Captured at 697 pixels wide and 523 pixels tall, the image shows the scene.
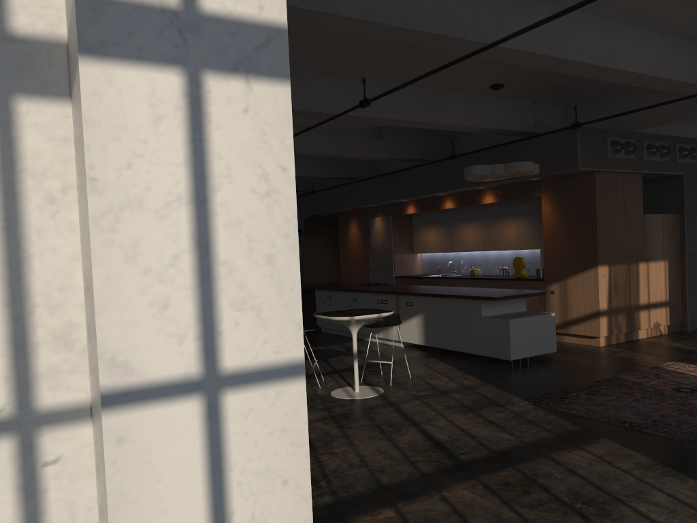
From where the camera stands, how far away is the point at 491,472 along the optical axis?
14.4 ft

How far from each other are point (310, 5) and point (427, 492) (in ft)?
11.8

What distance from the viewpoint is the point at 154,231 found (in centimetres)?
112

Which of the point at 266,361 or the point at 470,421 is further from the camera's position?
the point at 470,421

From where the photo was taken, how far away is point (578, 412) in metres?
5.81

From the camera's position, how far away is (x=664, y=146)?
32.3 ft

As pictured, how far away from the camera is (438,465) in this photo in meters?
4.58

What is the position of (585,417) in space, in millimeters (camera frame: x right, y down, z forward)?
(1978, 1334, 5650)

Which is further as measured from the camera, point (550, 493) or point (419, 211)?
point (419, 211)

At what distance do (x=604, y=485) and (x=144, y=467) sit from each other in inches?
146

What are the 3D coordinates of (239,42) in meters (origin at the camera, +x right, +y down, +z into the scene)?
(-0.27, -0.46, 1.21)

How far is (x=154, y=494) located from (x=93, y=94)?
74cm

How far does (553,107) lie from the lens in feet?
33.2

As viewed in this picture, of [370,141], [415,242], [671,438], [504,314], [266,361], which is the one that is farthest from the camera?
[415,242]

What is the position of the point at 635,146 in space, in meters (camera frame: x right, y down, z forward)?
(4.06, -2.00, 9.38)

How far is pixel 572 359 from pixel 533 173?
2.70 m

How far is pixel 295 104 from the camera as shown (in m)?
7.58

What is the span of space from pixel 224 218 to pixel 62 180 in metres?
0.31

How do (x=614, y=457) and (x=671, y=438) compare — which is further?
(x=671, y=438)

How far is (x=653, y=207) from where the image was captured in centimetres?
1084

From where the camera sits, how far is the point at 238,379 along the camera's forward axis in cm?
121

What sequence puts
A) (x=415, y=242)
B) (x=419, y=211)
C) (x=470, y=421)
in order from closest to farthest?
(x=470, y=421) → (x=419, y=211) → (x=415, y=242)

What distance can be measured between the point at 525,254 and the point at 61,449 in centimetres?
1099
